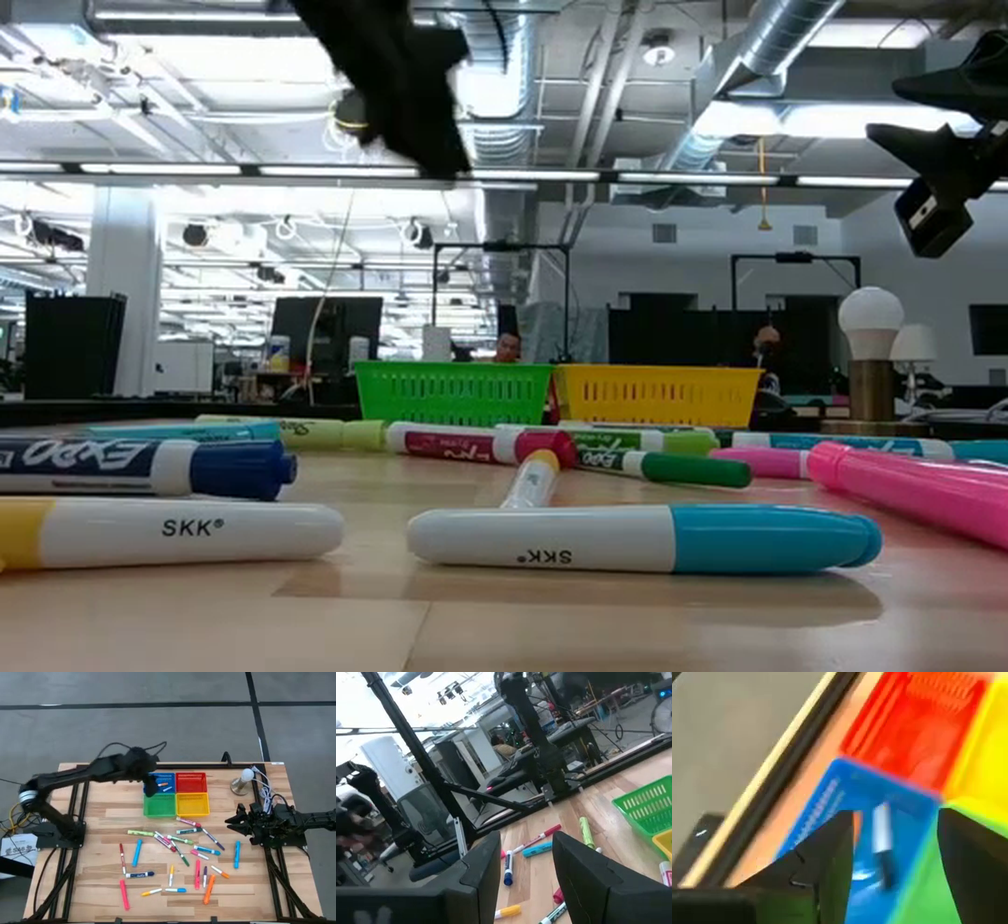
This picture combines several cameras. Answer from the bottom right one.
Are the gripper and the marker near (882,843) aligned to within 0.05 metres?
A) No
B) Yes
A
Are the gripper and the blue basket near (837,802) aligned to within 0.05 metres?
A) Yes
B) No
B
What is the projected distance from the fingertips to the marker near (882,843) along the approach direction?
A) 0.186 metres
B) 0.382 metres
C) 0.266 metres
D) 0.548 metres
A
